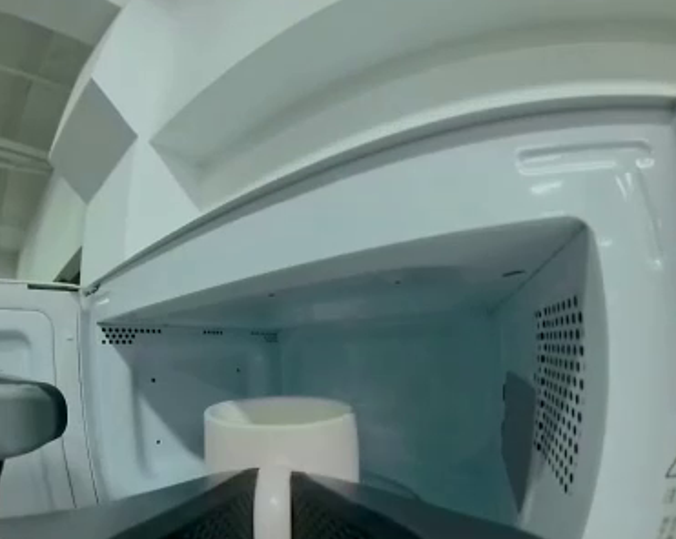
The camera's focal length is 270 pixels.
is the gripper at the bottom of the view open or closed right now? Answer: it's closed on the mug's handle.
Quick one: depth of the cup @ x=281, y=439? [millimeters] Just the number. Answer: 95
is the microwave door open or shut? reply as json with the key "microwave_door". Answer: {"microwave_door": "open"}
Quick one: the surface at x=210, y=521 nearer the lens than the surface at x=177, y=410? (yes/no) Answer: Yes.
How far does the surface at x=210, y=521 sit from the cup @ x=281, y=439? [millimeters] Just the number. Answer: 44
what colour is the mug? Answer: the mug is white.
